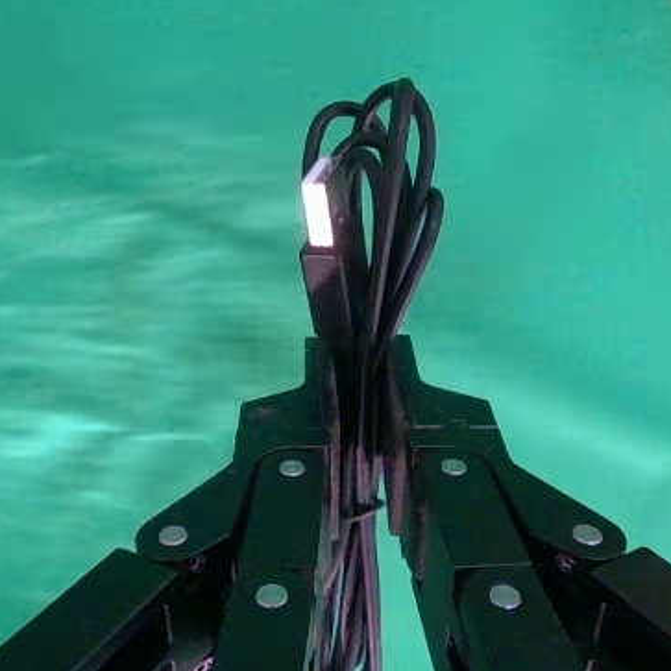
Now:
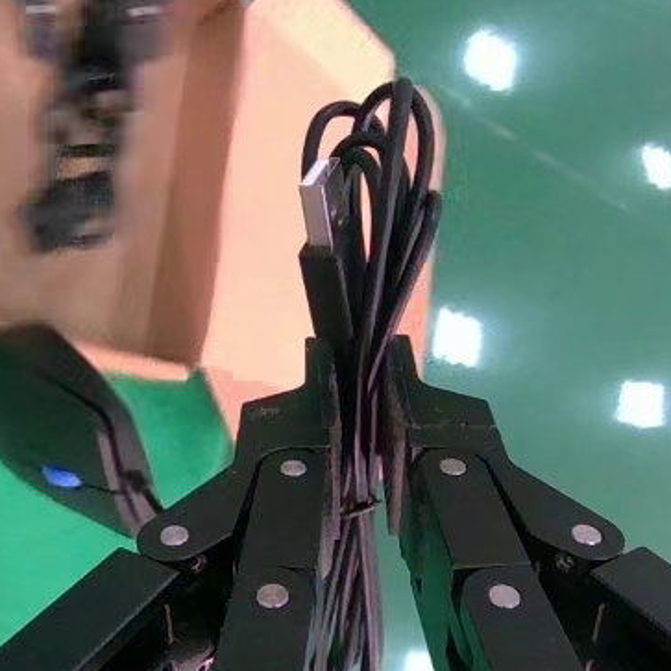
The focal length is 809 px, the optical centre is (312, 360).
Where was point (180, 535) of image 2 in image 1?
on the gripper
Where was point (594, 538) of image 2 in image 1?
on the gripper
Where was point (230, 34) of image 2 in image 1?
out of view
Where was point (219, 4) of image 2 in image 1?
out of view
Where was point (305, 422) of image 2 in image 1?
on the gripper
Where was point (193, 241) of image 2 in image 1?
out of view
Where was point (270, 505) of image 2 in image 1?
on the gripper
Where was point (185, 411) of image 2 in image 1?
out of view
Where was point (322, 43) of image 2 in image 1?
out of view
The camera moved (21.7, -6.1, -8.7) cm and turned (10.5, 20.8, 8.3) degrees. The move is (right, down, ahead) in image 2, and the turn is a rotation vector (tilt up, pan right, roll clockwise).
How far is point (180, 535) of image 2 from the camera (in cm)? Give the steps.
In image 1: it moves with the camera, so can't triangulate
Estimated depth: about 10.2 cm
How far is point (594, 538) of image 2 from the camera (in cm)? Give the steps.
In image 1: it moves with the camera, so can't triangulate
Estimated depth: about 10.0 cm
